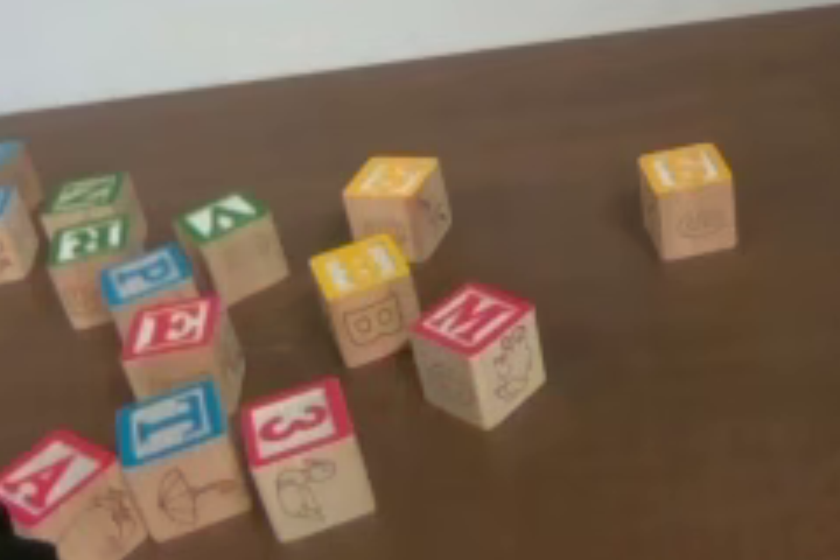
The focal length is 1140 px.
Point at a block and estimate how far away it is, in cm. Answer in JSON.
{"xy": [306, 467], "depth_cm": 32.5}
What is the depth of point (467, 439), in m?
0.363
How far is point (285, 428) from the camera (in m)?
0.331
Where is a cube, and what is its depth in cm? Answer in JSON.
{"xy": [183, 467], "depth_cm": 32.8}
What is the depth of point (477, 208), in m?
0.488
